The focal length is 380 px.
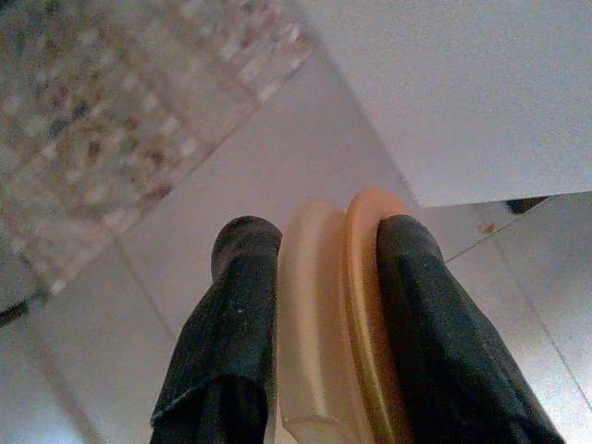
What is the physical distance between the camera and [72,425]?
0.67m

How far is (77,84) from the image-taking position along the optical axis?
634mm

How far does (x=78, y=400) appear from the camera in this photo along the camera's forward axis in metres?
0.66

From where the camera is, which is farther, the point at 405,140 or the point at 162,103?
the point at 162,103

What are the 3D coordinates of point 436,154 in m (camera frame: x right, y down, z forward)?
(0.178, -0.088, 0.485)

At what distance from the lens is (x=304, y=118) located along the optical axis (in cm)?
65.2

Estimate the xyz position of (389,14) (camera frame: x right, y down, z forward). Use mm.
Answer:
(97, -223, 396)

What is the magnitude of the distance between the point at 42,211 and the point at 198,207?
10.70 inches

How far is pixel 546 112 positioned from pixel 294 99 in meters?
0.44

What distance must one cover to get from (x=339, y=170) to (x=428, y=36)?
0.32m

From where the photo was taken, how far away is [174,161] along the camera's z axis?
0.65 m

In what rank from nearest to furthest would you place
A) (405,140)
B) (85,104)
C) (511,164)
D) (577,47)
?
(577,47), (511,164), (405,140), (85,104)

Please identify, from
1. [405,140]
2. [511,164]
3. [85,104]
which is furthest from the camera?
[85,104]

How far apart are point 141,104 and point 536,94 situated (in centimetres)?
59.0

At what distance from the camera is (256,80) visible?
25.45 inches

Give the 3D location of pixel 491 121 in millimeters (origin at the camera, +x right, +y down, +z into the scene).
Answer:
(177, -92, 340)

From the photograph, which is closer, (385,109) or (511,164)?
(511,164)

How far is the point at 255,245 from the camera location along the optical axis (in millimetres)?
80

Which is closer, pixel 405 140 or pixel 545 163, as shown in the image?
pixel 545 163

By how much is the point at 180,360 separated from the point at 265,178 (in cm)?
60.6

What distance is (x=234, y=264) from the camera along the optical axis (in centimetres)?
7.3

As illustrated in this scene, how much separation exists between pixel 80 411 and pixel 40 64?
2.023 ft

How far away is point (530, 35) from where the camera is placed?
248mm
